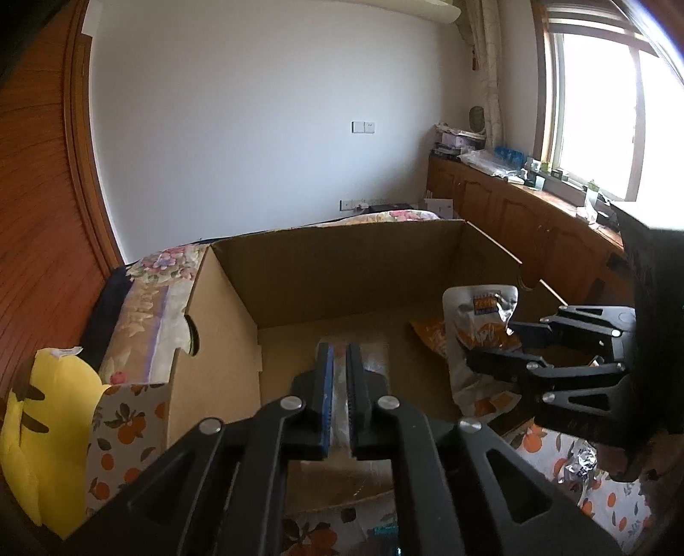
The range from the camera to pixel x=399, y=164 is 1.9m.
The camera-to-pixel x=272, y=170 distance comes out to 1.6m.
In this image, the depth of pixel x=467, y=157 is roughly 1.5m.
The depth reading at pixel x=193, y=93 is 1.1m.
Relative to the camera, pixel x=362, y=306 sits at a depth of 0.3m.
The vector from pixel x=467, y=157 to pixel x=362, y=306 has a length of 1.7m.
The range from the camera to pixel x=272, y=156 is 1.6m.
